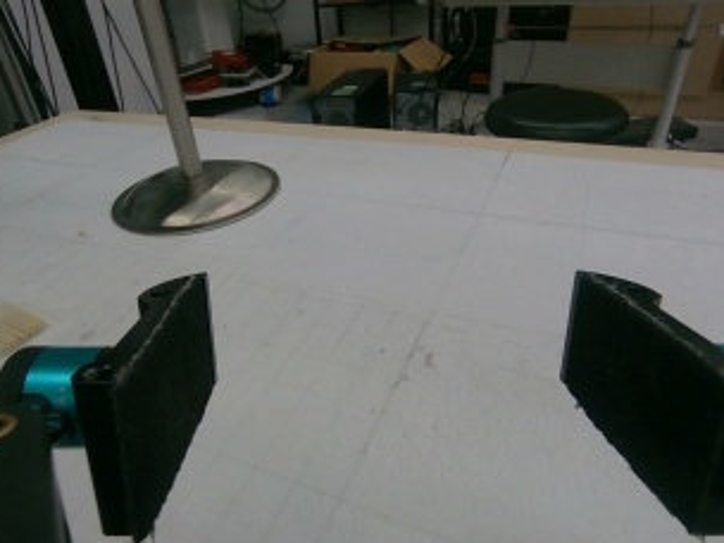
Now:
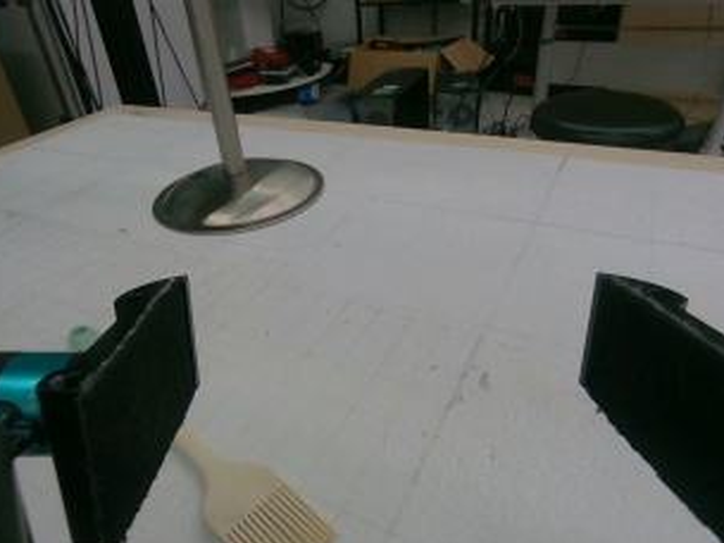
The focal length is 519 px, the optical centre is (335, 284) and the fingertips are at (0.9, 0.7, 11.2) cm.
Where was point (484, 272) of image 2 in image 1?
[431, 261]
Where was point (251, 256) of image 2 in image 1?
[209, 254]
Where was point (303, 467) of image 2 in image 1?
[260, 447]
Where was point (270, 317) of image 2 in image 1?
[228, 312]
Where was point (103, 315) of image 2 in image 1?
[66, 316]
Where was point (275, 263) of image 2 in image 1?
[232, 260]
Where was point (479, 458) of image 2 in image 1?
[423, 430]
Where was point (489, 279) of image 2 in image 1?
[435, 268]
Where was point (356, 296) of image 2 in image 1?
[309, 288]
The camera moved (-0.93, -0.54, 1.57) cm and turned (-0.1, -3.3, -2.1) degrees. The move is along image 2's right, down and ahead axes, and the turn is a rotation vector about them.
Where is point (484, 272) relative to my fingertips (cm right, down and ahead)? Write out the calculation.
Same point in image 1: (431, 261)
Lens distortion: small
Without the rotation = (431, 261) rotated by (0.1, 3.3, 2.1) degrees = (463, 264)
Parallax in x = 463 - 484 = -21 px
Pixels from centre = 463 - 335 = 128 px
Depth = (focal length * move right - pixels from centre * move ahead) / parallax = (519 * (-0.93) - 128 * 1.57) / (-21) = (-482.67 - 200.96) / (-21) = -683.63 / (-21) = 32.6 cm
Right of the camera = (x - centre x) * depth / focal length = (484 - 335) * 32.6 / 519 = 9.4 cm
Down from the camera = (y - centre y) * depth / focal length = (272 - 284) * 32.6 / 519 = -0.8 cm
Offset = (right, down, depth) - fingertips = (9.4, -0.8, 32.6) - (0.9, 0.7, 11.2) = (8.5, -1.5, 21.4) cm
Between the fingers? no
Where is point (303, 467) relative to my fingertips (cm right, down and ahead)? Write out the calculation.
Same point in image 1: (260, 447)
Lens distortion: small
Without the rotation = (260, 447) rotated by (0.1, 3.3, 2.1) degrees = (284, 443)
Parallax in y = 443 - 467 = -24 px
Pixels from centre = 443 - 284 = 159 px
Depth = (focal length * move down - pixels from centre * move ahead) / parallax = (519 * (-0.54) - 159 * 1.57) / (-24) = (-280.26 - 249.63) / (-24) = -529.89 / (-24) = 22.1 cm
Right of the camera = (x - centre x) * depth / focal length = (303 - 335) * 22.1 / 519 = -1.4 cm
Down from the camera = (y - centre y) * depth / focal length = (467 - 284) * 22.1 / 519 = 7.8 cm
Offset = (right, down, depth) - fingertips = (-1.4, 7.8, 22.1) - (0.9, 0.7, 11.2) = (-2.3, 7.1, 10.9) cm
Between the fingers? no
